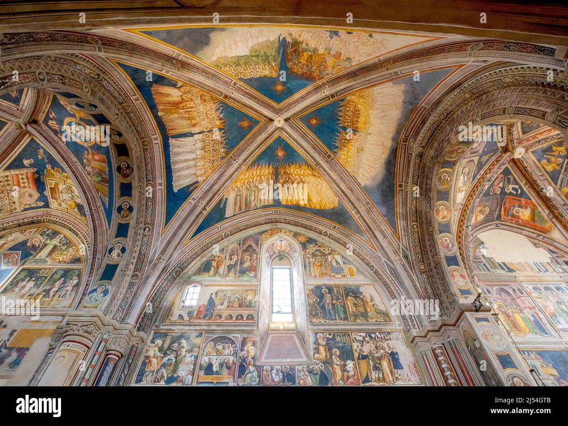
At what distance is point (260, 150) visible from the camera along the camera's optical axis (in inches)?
484

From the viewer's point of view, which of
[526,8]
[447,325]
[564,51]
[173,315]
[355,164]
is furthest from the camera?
[355,164]

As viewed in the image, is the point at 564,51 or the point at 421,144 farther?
the point at 421,144

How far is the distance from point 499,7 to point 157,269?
34.3 ft

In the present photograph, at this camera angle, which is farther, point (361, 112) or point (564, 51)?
point (361, 112)

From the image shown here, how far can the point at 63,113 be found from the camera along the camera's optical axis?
9970 millimetres

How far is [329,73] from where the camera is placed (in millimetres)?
10261

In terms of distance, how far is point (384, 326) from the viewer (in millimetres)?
9803

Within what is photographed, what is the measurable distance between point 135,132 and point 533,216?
15223 millimetres

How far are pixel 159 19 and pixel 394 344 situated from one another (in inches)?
380

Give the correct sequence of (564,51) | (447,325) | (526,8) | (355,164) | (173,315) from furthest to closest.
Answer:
1. (355,164)
2. (173,315)
3. (447,325)
4. (564,51)
5. (526,8)

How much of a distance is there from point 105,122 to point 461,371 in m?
12.4

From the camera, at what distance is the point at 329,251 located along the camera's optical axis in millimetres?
12809

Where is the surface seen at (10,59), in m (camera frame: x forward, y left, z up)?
(5.37, 4.77, 2.67)

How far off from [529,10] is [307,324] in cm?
890

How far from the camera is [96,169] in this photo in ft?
35.5

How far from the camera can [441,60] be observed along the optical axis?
8.20m

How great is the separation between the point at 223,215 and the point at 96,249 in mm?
4668

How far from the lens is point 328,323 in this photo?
388 inches

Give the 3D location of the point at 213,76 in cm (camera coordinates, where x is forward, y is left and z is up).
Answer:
(994, 228, 439)

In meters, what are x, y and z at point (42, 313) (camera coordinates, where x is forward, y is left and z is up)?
(9.66, 7.58, -3.17)

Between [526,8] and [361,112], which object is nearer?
[526,8]

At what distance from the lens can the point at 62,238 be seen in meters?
12.1
